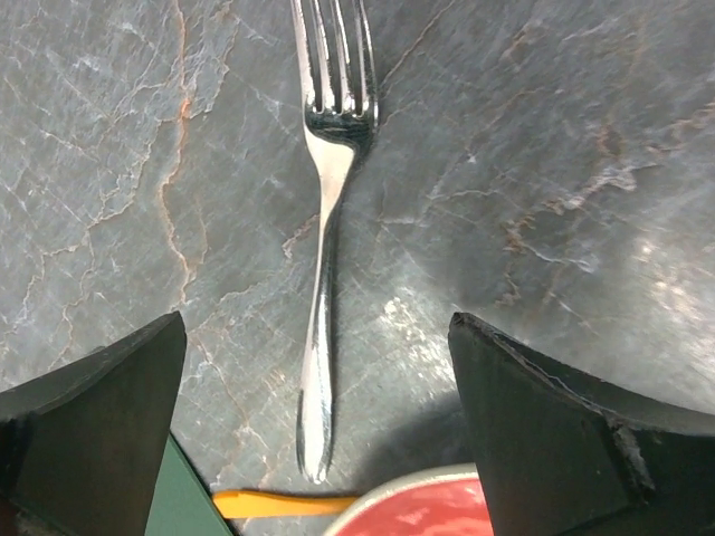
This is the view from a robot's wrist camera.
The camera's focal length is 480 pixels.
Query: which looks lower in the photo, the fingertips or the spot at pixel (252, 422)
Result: The spot at pixel (252, 422).
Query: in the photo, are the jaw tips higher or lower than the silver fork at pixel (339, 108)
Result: Lower.
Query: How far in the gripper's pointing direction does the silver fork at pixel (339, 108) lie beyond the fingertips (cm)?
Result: About 6 cm.
